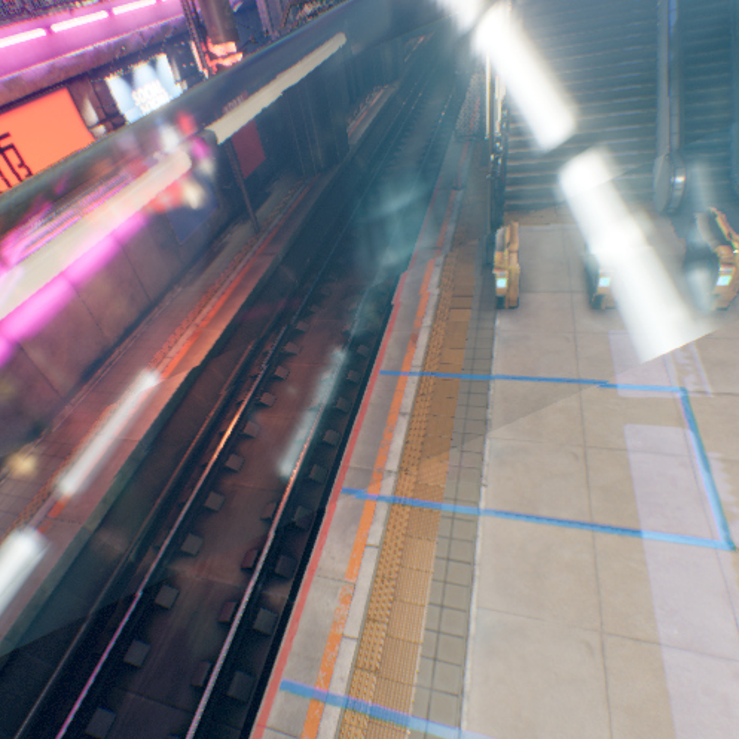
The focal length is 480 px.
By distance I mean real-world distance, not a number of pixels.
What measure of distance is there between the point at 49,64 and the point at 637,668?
15.1m

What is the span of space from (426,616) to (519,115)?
1494cm

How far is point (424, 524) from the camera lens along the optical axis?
7615mm

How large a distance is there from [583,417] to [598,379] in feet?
3.40

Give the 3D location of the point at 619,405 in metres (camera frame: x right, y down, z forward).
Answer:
(4.43, 0.65, 8.87)

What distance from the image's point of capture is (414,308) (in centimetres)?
1210

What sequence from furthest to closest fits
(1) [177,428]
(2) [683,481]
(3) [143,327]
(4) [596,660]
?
1. (3) [143,327]
2. (1) [177,428]
3. (2) [683,481]
4. (4) [596,660]

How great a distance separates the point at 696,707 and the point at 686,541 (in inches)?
82.1

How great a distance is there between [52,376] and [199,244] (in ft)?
23.2

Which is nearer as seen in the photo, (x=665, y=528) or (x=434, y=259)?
(x=665, y=528)

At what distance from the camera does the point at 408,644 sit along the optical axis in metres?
6.32

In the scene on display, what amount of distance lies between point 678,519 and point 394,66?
3168 centimetres

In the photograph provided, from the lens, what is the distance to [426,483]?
817 centimetres

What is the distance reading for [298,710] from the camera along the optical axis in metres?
5.91

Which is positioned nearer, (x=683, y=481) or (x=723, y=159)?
(x=683, y=481)

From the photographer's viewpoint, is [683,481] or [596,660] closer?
[596,660]

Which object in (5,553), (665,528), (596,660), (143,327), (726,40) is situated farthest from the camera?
(726,40)

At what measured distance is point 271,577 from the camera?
854cm

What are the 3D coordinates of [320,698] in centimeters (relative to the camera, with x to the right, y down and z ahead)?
(-64, 423, 598)

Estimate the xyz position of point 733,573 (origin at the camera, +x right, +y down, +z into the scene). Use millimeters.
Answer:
(4720, 2668, 6524)

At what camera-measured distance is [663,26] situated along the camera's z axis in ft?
46.8

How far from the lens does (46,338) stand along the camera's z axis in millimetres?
10480

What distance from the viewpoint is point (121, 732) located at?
6965 mm
